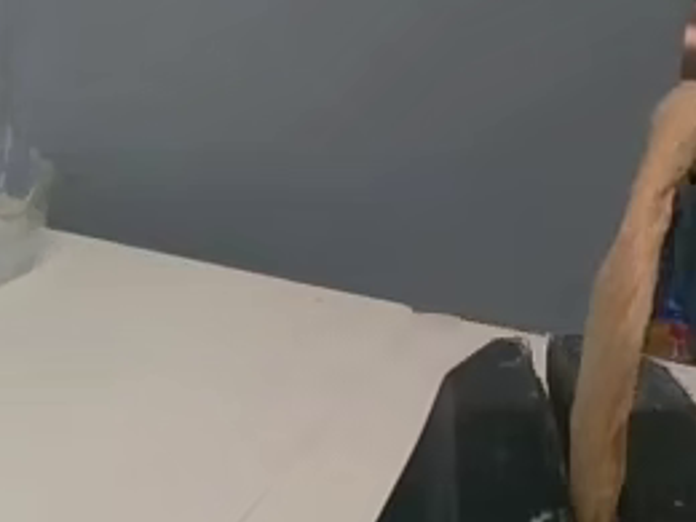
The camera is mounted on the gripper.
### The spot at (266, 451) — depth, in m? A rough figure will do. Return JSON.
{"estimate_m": 0.53}

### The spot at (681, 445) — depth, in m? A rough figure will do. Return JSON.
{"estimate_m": 0.07}

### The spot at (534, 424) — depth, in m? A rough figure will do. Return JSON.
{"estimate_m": 0.07}

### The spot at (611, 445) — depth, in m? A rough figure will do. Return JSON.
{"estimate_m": 0.07}

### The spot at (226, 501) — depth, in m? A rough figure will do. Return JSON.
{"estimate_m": 0.49}

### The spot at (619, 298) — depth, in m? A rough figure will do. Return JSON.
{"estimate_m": 0.07}

